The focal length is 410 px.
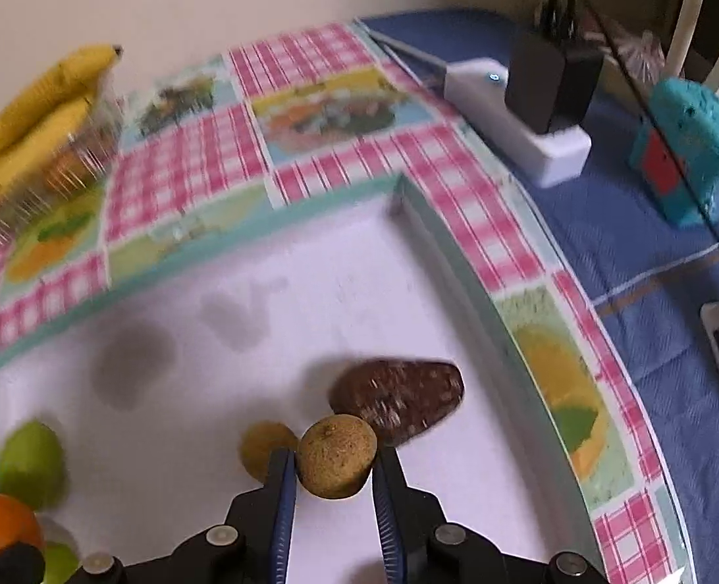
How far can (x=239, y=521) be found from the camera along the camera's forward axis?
73mm

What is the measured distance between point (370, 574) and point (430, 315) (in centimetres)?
12.2

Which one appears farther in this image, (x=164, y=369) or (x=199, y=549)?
(x=164, y=369)

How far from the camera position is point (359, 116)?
26.9cm

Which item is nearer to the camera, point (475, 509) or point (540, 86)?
point (475, 509)

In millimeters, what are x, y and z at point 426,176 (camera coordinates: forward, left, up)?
(236, -41, 71)

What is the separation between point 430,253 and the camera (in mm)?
205

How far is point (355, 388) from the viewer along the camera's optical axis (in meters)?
0.148

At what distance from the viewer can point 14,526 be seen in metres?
0.092

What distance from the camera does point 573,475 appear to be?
0.126m

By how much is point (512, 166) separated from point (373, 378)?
0.179 meters

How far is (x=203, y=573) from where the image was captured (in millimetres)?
54

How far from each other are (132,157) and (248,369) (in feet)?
0.774

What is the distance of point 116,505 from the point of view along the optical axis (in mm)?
155

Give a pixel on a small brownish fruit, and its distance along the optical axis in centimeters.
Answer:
[335,457], 10.0 centimeters

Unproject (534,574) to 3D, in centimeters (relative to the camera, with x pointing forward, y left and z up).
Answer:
(6.1, -3.7, -5.4)

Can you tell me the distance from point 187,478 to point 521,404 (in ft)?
0.506
